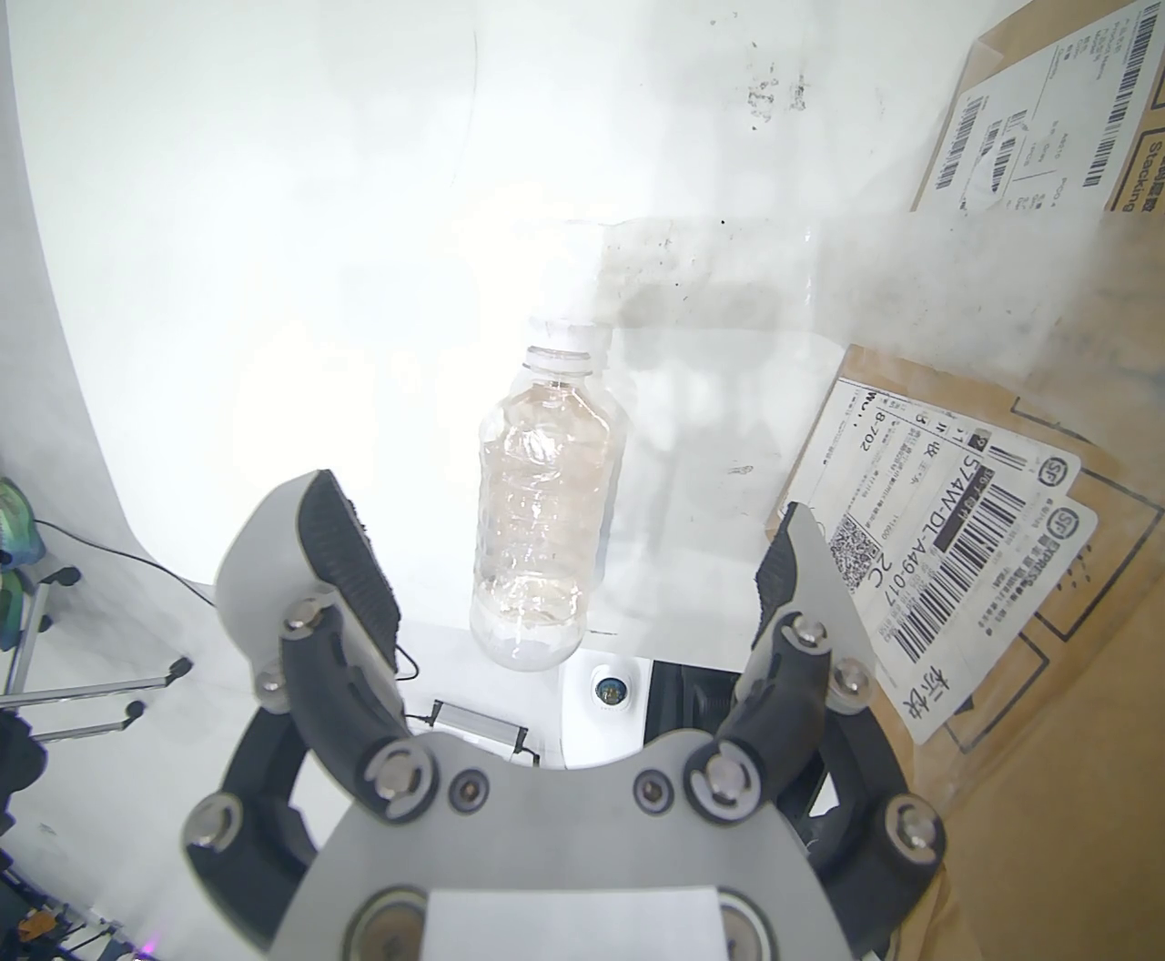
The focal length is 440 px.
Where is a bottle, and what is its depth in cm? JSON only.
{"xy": [548, 451], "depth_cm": 19.6}
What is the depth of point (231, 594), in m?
0.078
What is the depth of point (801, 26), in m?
0.156
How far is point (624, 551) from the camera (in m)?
0.265
